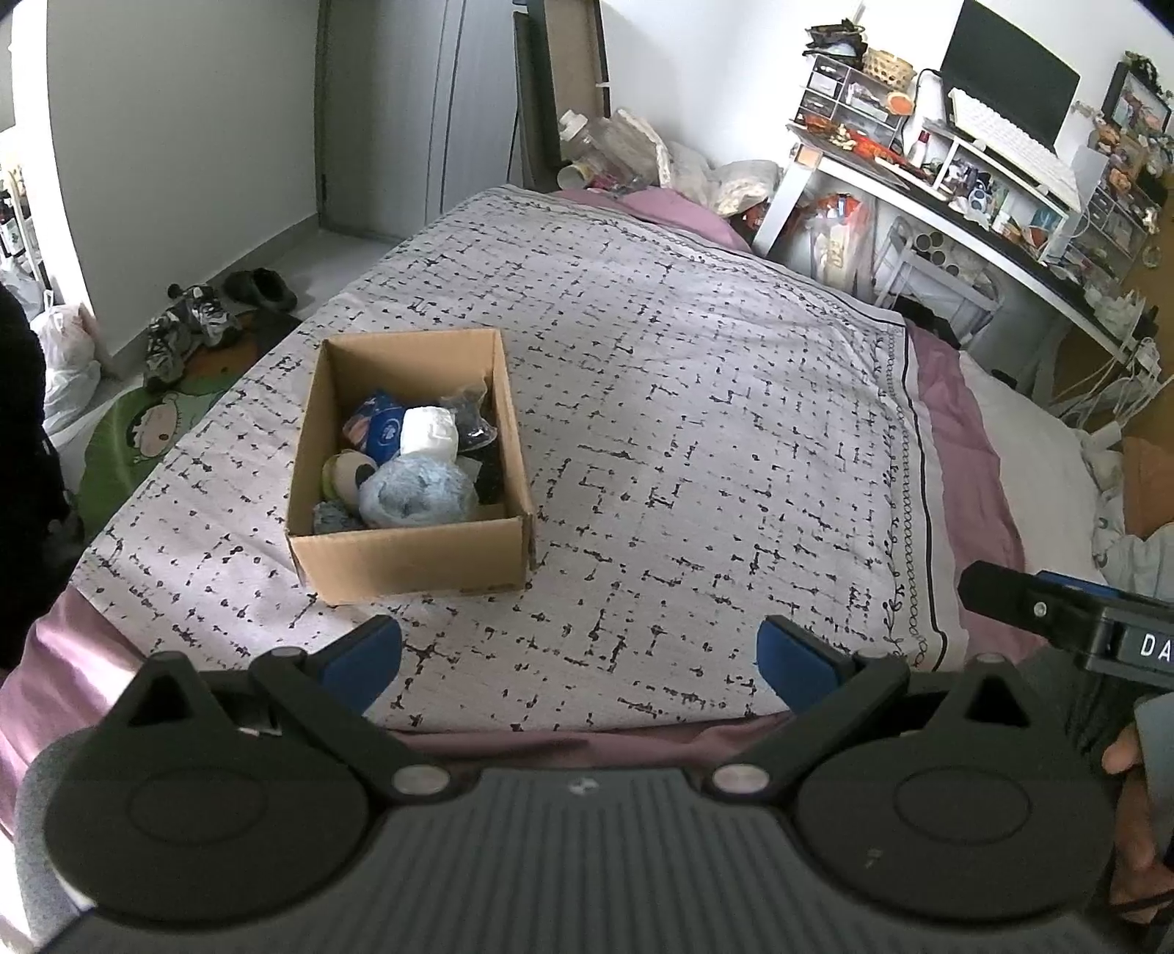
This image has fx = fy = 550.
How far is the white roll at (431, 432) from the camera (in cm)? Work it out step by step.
Real size ~ 4.4 cm
Edges: (401, 428), (458, 436)
Size in pixels = sqrt((458 - 401)**2 + (436 - 428)**2) = 58 px
Distance from the camera = focal length * real size / size in pixels = 550 * 4.4 / 58 = 41.7 cm
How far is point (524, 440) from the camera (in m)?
0.495
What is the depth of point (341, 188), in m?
1.500
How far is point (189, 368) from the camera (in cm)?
108.3
